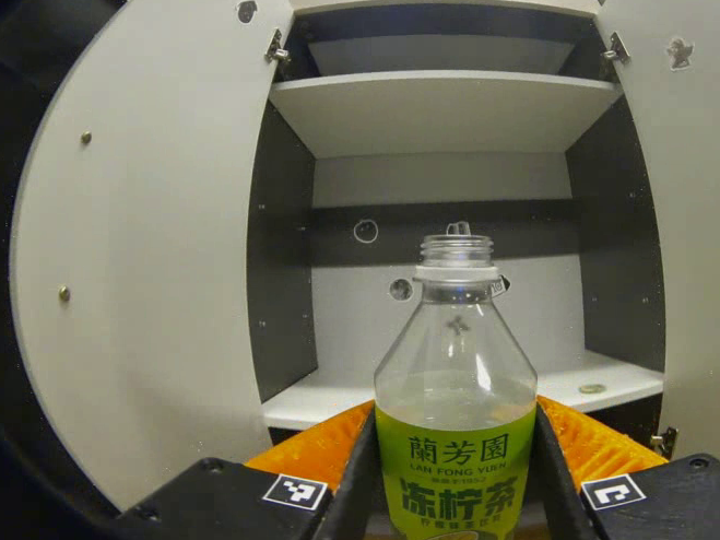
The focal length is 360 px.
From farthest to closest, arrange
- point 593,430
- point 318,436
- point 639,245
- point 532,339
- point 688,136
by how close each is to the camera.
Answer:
1. point 532,339
2. point 639,245
3. point 688,136
4. point 318,436
5. point 593,430

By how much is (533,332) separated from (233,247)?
0.48 m

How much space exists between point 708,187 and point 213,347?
462 millimetres

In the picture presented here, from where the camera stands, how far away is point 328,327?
582 millimetres

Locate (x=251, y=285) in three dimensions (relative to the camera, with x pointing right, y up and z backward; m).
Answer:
(-0.116, -0.020, -0.360)

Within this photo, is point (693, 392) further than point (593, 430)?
Yes

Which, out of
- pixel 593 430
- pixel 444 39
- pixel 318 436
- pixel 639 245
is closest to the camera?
pixel 593 430

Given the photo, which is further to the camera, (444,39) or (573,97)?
(444,39)

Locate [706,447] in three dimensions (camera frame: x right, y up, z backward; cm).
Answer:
(31.2, -22.1, -16.9)

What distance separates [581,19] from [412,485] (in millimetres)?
623

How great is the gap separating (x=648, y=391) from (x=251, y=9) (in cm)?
65.5

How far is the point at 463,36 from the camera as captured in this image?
0.42 metres

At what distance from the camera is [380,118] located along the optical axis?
18.23 inches

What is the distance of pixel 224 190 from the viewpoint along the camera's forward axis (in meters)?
0.30

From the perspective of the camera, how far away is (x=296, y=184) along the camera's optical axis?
0.52m

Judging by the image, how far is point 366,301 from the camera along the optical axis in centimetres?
57.1

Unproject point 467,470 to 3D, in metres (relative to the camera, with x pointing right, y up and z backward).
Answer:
(0.029, -0.076, -0.094)

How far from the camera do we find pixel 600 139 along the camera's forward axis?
0.39m

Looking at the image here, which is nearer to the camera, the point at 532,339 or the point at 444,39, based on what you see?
the point at 444,39

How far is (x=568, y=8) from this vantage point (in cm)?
29.6

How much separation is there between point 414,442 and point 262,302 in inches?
12.48

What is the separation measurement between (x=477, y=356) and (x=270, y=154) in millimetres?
393

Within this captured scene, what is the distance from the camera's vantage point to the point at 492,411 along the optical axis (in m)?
0.10
